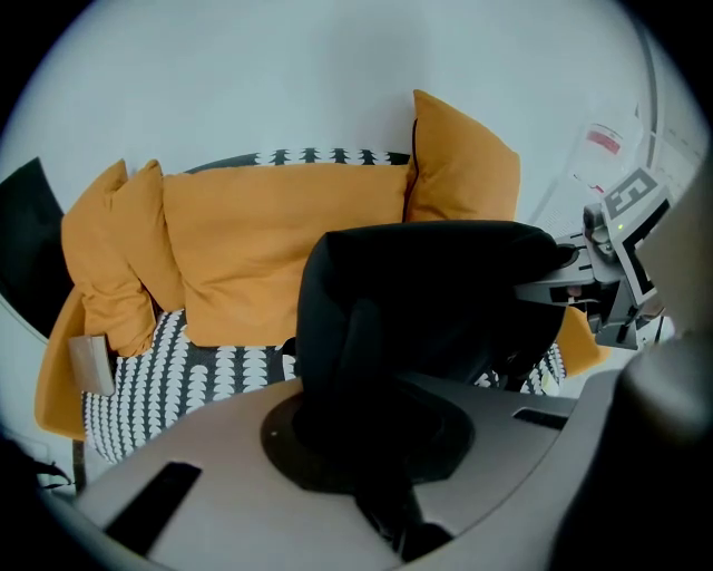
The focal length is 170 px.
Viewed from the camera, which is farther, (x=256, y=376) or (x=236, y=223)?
(x=256, y=376)

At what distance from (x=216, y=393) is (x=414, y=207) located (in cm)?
54.3

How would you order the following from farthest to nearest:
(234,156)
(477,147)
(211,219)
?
(234,156)
(477,147)
(211,219)

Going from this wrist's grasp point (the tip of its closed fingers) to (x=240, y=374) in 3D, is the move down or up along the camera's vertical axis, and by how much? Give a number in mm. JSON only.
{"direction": "down", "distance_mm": 113}

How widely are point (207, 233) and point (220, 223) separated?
0.030 m

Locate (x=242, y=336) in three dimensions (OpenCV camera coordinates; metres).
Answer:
(-0.215, 0.094, 0.271)

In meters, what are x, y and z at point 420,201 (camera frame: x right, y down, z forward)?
(0.132, -0.177, 0.319)

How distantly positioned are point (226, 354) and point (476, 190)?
600 mm

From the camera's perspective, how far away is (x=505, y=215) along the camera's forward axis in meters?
0.317

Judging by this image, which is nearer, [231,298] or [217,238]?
[217,238]

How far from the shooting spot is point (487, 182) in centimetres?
27.0

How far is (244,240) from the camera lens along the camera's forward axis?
9.33 inches

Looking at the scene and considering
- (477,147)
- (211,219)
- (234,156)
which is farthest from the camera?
(234,156)

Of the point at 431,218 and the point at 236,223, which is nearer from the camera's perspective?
the point at 236,223

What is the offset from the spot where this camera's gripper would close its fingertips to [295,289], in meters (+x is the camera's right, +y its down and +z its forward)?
(-0.116, -0.047, 0.174)

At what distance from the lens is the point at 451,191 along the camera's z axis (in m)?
0.284

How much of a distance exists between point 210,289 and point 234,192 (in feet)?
0.567

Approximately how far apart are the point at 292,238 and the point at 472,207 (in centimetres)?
35.2

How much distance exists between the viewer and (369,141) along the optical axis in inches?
12.89

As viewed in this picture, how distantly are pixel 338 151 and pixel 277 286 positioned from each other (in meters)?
0.319

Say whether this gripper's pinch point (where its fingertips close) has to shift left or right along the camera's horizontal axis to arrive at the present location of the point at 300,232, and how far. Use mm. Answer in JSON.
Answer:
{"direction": "left", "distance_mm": 100}

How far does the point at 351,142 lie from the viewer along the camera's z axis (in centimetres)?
32.3

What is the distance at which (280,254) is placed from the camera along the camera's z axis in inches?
10.21

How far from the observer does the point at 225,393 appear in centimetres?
23.2

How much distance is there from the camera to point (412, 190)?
0.329 meters

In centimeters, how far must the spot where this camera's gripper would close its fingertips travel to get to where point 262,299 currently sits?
23.6

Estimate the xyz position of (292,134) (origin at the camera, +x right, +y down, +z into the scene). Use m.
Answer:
(-0.143, -0.333, 0.282)
